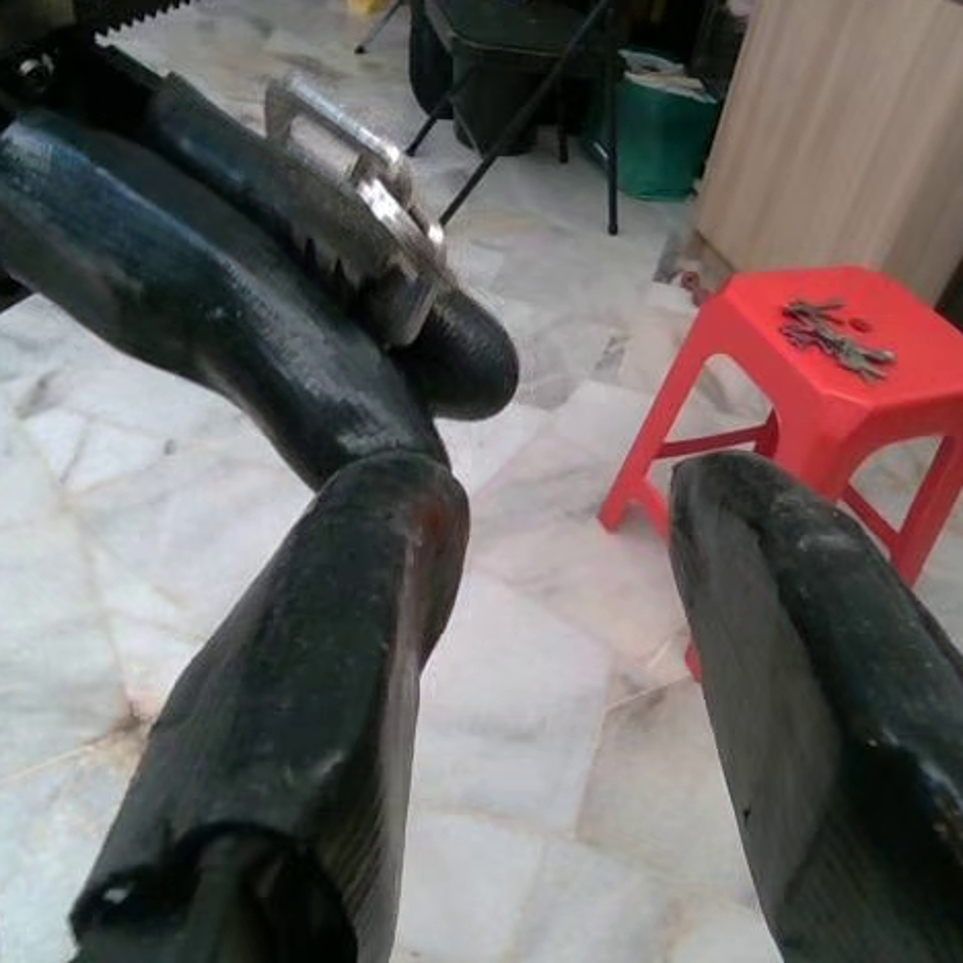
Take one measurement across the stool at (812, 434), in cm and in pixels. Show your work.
Physical size ≈ 39.2 cm
Opposite edges: (673, 366), (952, 503)
Size in pixels = √((952 - 673)² + (503 - 366)²) = 311 px
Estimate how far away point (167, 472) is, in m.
1.20
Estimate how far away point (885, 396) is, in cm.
86.1
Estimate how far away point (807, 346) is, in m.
0.90
